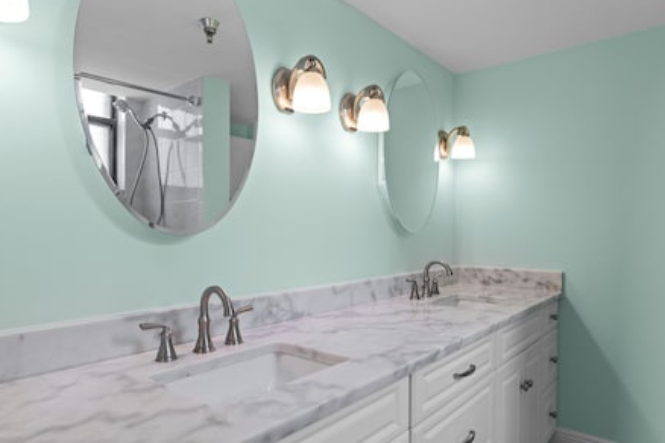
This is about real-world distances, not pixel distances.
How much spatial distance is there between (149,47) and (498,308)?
65.4 inches

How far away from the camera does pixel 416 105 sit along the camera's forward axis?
2.44m

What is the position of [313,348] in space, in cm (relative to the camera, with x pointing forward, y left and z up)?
(126, 5, -37)

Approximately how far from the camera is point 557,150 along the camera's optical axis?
2.45 metres

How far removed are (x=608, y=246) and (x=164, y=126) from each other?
2211 mm

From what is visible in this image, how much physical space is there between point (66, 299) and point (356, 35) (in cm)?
159

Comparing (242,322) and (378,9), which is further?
(378,9)

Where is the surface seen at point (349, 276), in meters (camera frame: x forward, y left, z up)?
(1.97, -0.08, -0.25)

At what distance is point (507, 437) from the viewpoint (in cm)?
176

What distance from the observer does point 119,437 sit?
0.73m

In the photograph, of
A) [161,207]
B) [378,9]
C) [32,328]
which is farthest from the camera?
[378,9]

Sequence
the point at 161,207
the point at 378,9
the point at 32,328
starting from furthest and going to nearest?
the point at 378,9, the point at 161,207, the point at 32,328

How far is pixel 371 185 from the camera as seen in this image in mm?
2114

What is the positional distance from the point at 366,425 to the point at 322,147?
1.15 metres

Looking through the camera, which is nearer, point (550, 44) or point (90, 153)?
point (90, 153)

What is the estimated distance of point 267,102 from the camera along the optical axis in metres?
1.61

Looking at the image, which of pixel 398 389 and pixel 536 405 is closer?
pixel 398 389

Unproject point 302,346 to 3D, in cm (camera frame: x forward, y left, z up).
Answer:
(128, 9, -37)

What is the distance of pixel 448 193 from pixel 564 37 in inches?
40.6

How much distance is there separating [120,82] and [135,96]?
5 centimetres

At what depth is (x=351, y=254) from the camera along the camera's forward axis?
1.98 metres

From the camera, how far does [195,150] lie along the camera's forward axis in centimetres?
137

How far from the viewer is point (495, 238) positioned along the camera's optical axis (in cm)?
266
